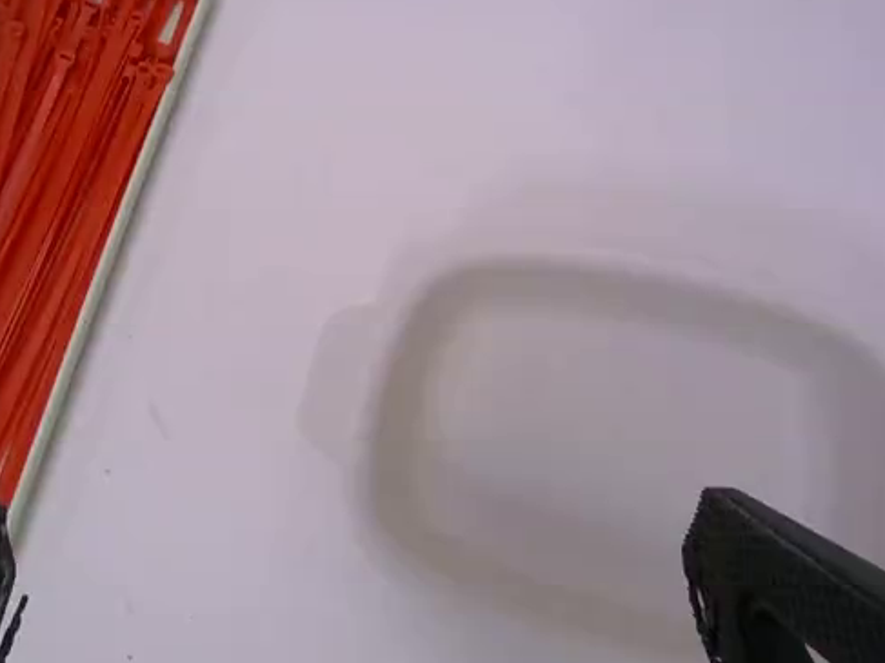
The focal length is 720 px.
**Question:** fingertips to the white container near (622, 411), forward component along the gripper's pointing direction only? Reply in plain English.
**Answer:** The gripper's remaining advance to be level with the white container near (622, 411) is 17.1 cm.

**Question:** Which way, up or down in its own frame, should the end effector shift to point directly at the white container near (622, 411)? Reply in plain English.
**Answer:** For pointing at the white container near (622, 411), the required vertical shift in the tool frame is down.

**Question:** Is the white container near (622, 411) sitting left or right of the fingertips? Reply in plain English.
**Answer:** Horizontally, the white container near (622, 411) is offset from the gripper to the right.

